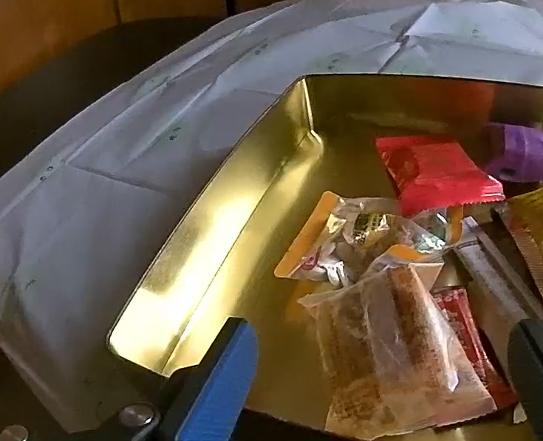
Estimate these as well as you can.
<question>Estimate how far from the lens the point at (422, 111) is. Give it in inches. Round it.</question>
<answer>Approx. 13 inches.</answer>
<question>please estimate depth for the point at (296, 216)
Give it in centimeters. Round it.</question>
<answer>Approx. 31 centimeters.</answer>
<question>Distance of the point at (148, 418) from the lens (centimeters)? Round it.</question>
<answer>Approx. 8 centimeters.</answer>
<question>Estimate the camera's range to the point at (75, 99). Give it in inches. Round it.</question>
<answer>Approx. 24 inches.</answer>
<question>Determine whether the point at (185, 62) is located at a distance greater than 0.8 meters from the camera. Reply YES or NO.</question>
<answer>NO.</answer>
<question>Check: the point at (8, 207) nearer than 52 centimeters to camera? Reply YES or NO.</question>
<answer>YES.</answer>
